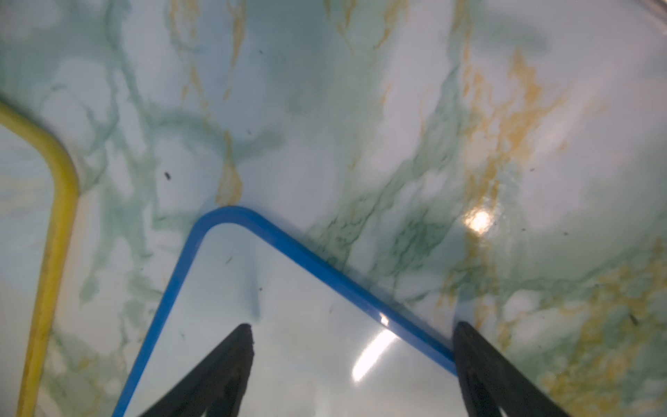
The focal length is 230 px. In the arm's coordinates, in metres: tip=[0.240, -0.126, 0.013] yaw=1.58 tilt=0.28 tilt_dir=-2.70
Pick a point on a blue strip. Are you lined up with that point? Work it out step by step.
Blue strip: at (241, 216)
Going straight down, the gripper lands at: (345, 329)
Offset right in the picture ≈ -0.043 m
Offset up in the picture ≈ 0.044 m
Picture right, in the arm's axes = (cos(yaw), sin(yaw)) = (cos(1.58), sin(1.58)) = (-0.009, 1.000)
Picture up, in the arm's axes = (-sin(yaw), cos(yaw)) = (-1.000, -0.009)
Move = offset right * picture right + offset up * picture up = -0.043 * (-0.009, 1.000) + 0.044 * (-1.000, -0.009) = (-0.044, -0.043) m
New position = tip + move = (0.240, -0.126) + (-0.044, -0.043) = (0.196, -0.169) m
Length of the move = sqrt((-0.044)^2 + (-0.043)^2) = 0.062 m
Lined up (within 0.02 m)? 0.062 >= 0.02, so no
